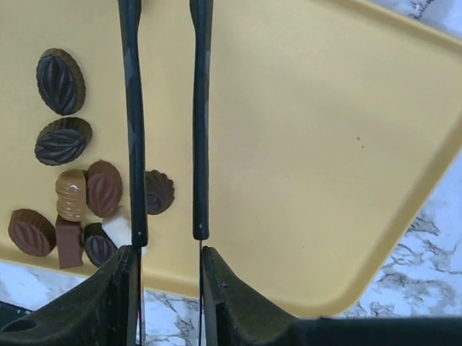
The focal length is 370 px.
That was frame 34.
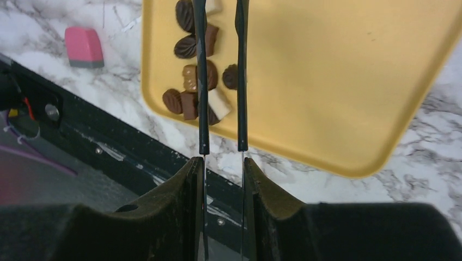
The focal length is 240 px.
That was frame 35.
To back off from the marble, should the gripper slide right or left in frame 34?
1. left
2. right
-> 1.
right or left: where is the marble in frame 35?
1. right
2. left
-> 1.
